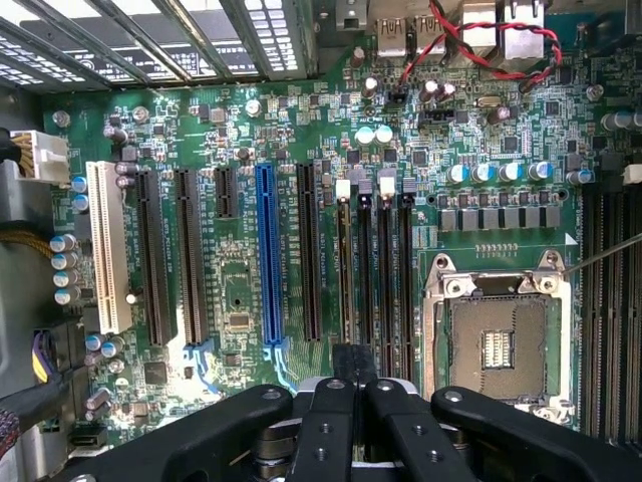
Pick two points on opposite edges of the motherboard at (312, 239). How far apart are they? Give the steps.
Real span ≈ 26.7 cm
Edges: (74, 255), (582, 221)
Span in the image = √((582 - 74)² + (255 - 221)²) = 509 px
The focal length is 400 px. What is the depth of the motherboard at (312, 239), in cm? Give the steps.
Depth = focal length × real span / span in the image = 400 × 26.7 / 509 = 21.0 cm
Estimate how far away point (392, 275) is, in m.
0.204
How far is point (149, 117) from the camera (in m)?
0.204
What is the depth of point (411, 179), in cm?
18.6
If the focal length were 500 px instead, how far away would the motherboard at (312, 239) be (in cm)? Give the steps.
Depth = focal length × real span / span in the image = 500 × 26.7 / 509 = 26.2 cm
